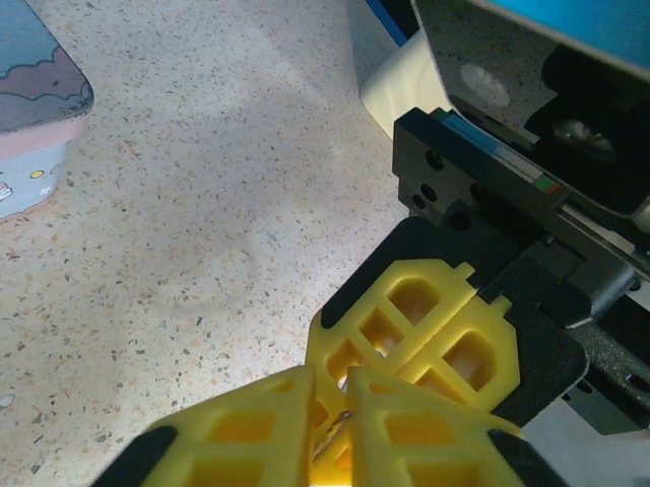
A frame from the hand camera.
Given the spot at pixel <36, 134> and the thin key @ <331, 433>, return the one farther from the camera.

the spot at pixel <36, 134>

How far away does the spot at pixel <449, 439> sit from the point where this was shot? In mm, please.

63 mm

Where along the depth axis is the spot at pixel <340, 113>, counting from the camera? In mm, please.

382 mm

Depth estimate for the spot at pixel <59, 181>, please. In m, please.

0.196 m

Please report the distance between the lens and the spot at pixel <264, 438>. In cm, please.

7.2 cm

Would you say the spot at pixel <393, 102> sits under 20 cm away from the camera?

no

